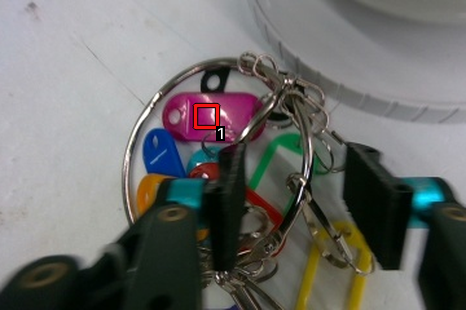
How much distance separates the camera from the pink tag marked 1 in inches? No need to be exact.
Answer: 5 inches
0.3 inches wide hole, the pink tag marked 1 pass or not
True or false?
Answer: false
